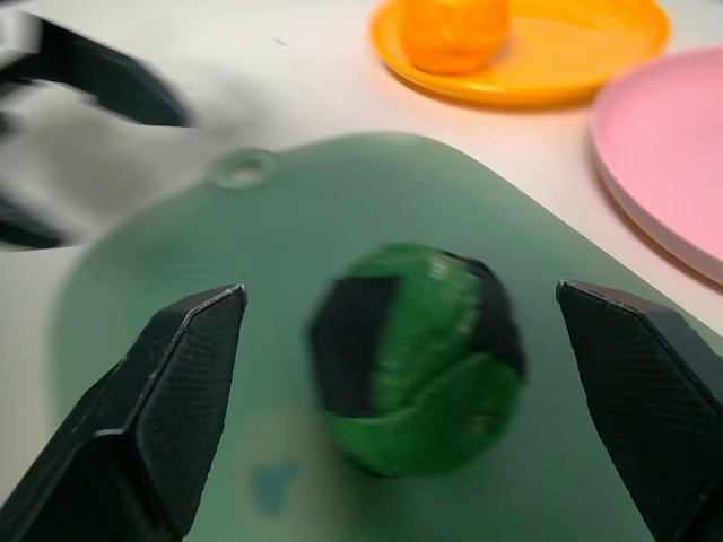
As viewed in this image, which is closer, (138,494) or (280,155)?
(138,494)

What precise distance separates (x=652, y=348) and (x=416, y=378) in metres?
0.05

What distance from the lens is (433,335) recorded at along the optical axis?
0.11 m

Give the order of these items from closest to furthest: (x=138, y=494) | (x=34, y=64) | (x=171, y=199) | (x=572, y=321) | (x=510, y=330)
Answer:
(x=138, y=494) < (x=572, y=321) < (x=510, y=330) < (x=34, y=64) < (x=171, y=199)

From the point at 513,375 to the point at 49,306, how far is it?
0.617 ft

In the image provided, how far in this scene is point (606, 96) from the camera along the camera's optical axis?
0.25 meters

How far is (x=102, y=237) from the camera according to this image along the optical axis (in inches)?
8.54

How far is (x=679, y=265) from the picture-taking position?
18.3cm

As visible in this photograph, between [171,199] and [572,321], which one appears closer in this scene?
[572,321]

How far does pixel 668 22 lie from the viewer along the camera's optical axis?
11.50 inches

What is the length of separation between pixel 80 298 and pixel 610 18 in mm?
380

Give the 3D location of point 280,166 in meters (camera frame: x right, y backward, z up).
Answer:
(-0.041, -0.244, 0.057)

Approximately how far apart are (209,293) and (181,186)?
0.560 ft

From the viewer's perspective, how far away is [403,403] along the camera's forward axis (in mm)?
104

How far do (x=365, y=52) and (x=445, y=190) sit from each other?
0.17 m

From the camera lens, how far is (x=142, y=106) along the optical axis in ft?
0.63

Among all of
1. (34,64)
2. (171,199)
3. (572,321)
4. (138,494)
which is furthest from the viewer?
(171,199)

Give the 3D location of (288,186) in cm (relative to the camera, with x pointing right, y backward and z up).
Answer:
(-3.5, -23.1, 4.3)

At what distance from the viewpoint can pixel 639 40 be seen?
0.29 metres

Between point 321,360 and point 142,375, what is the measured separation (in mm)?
62

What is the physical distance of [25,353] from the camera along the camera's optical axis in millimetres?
175

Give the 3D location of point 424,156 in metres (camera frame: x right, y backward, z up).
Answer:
(0.037, -0.241, 0.062)

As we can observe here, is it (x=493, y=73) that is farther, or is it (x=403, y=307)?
(x=493, y=73)
